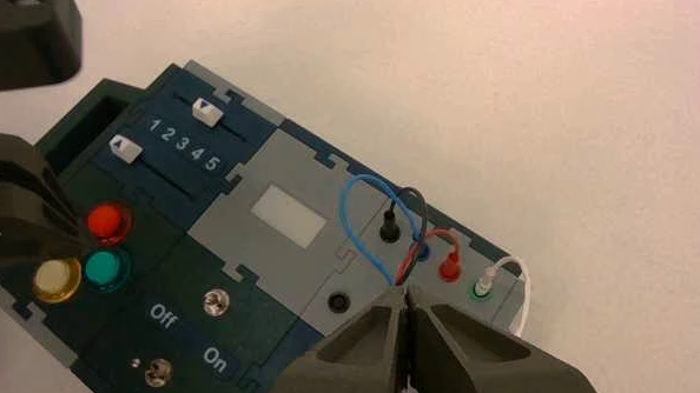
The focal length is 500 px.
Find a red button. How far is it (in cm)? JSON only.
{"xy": [107, 220], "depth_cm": 33.4}
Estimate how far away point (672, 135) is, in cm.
43.5
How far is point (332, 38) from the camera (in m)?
0.497
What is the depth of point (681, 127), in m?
0.438
